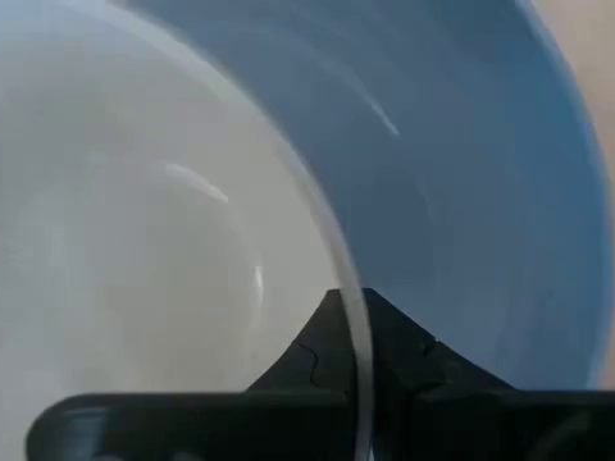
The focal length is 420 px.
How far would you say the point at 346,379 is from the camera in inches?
2.42

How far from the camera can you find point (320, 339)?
74mm

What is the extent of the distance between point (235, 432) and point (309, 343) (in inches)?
1.52

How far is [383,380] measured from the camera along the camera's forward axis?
7.3 cm

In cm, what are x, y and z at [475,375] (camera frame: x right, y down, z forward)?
(2.5, 2.2, 6.1)

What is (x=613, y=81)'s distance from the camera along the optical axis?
4.85 inches

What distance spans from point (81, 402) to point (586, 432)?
0.141ft

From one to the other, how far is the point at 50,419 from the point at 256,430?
0.058 feet

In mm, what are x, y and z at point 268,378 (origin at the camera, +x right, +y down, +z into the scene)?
(-6, 22, 62)

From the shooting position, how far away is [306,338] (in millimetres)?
75

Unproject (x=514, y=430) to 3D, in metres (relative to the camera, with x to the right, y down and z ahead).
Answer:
(0.018, 0.017, 0.036)

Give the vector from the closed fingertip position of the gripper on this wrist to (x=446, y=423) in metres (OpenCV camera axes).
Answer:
(0.005, 0.004, -0.060)

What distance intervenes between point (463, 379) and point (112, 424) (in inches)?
1.86

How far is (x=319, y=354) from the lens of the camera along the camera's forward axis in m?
0.069

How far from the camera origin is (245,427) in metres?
0.035

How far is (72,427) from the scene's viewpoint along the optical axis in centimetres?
3.5

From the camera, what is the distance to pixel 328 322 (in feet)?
0.271

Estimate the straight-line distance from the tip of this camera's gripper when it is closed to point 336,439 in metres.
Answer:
0.074
